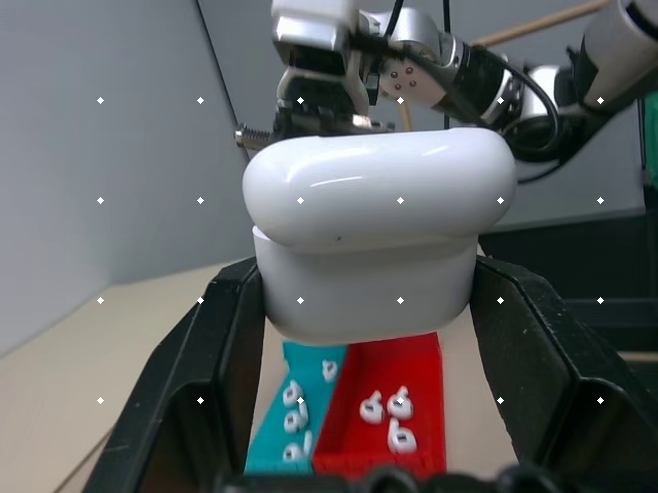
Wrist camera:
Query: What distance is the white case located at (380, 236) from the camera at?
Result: Roughly 75 mm
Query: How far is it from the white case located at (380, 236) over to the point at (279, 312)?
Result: Roughly 31 mm
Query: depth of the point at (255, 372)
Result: Roughly 82 mm
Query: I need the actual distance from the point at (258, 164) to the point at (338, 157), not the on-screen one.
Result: Roughly 15 mm
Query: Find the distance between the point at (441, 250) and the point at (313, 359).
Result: Roughly 307 mm
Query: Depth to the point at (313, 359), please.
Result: Roughly 371 mm
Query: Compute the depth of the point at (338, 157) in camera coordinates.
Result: Roughly 72 mm
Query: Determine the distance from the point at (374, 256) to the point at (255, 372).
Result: Roughly 34 mm
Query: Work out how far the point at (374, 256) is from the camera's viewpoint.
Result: Roughly 83 mm
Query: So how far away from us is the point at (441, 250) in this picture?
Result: Roughly 84 mm
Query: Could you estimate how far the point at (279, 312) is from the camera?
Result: Roughly 90 mm
